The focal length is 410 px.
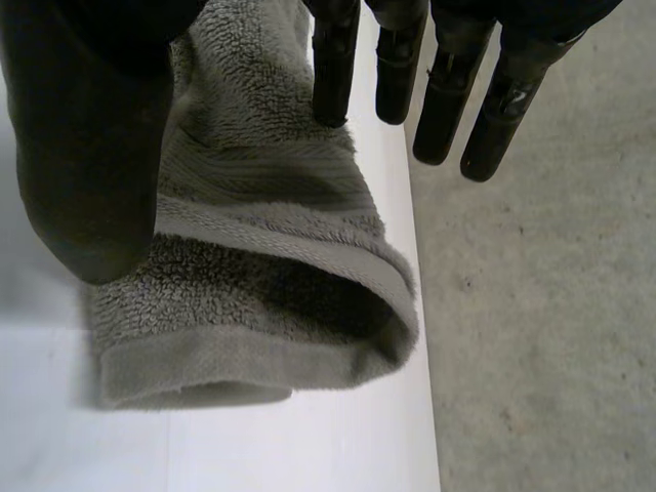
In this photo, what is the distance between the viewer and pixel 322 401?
317mm

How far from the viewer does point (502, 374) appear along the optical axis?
601 mm

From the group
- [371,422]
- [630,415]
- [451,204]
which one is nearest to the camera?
[371,422]

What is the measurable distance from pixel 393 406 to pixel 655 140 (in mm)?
528

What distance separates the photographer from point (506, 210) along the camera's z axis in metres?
0.644

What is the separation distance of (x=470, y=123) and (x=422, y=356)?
15.83 inches

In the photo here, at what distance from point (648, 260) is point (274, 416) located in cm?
56.5

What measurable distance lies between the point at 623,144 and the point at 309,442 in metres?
0.613

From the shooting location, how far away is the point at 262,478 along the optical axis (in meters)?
0.239

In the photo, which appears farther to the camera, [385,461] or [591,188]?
[591,188]

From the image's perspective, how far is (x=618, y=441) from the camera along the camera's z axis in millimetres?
525

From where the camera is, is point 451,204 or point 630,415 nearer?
point 630,415

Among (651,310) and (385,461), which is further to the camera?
(651,310)

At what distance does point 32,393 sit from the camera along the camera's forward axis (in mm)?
137

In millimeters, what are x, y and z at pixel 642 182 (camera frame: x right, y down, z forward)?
(452, -85, 569)

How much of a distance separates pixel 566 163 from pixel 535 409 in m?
0.371

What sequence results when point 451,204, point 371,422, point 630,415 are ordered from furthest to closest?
point 451,204
point 630,415
point 371,422

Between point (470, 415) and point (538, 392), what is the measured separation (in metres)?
0.104

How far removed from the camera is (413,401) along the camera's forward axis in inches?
21.45

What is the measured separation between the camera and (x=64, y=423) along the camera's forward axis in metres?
0.143

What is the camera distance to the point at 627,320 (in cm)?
54.5

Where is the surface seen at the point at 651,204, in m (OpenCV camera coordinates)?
(0.457, -0.053, 0.559)

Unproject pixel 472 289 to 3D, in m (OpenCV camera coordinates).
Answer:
(0.236, 0.075, 0.644)
